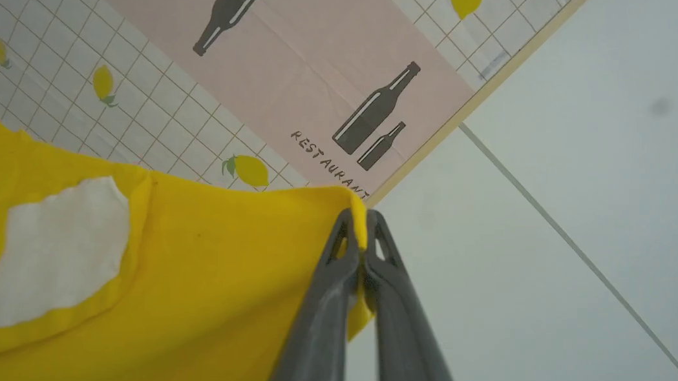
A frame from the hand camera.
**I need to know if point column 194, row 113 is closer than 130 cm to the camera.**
yep

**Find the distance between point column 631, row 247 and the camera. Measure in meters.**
0.740

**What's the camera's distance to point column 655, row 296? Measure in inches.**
30.6

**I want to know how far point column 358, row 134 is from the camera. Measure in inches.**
20.9

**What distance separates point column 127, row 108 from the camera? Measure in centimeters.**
54.0

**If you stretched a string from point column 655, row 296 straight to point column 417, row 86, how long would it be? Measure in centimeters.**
87.6

